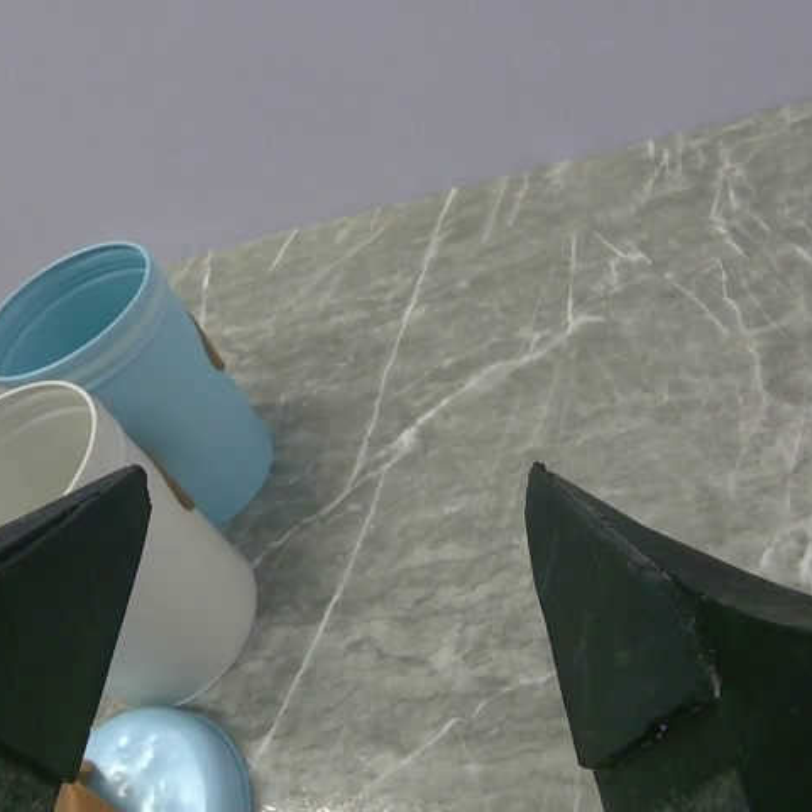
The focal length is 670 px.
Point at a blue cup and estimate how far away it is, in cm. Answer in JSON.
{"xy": [109, 330], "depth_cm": 32.6}
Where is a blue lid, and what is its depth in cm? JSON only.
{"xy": [161, 760], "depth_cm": 30.8}
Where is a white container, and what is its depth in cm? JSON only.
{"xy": [44, 438], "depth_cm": 33.6}
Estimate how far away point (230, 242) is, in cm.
64.6
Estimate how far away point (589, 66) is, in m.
0.505
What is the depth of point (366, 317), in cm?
50.9
